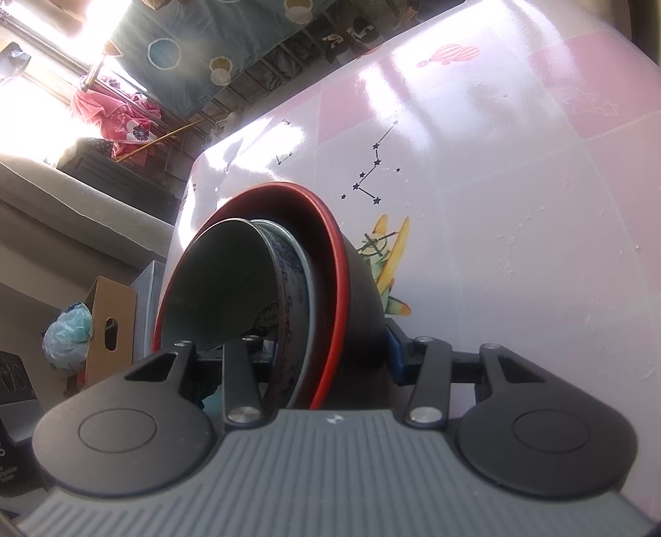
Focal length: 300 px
[request] How far into the scene is pixel (217, 305), counting from the camera? Measure in m.
[reply] About 0.175 m
[request] nearer the camera? pixel (322, 58) or pixel (277, 244)
[reply] Pixel (277, 244)
[request] Tell me which of pixel (134, 357) and pixel (200, 54) is more distant from the lens.
[reply] Pixel (200, 54)
[request] From where this photo was taken, how far away is pixel (323, 56)? Measure in m.
[reply] About 1.429 m
